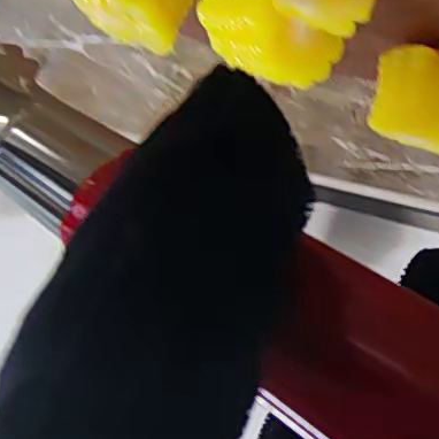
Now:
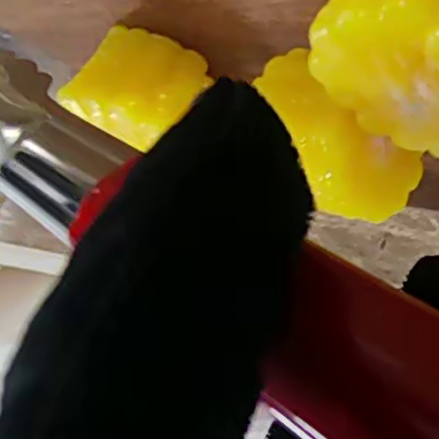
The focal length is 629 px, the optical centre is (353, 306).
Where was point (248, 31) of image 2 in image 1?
out of view
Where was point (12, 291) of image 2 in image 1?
hidden
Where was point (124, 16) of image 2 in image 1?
out of view
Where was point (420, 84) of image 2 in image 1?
out of view
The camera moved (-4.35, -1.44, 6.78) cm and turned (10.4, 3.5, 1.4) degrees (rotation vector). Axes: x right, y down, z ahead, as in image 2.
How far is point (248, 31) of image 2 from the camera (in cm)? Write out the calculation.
Match in image 1: out of view, so can't triangulate
Depth by eye ≈ 19.0 cm
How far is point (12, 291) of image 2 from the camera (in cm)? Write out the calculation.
Match in image 1: hidden, so can't triangulate
Depth by eye ≈ 79.7 cm
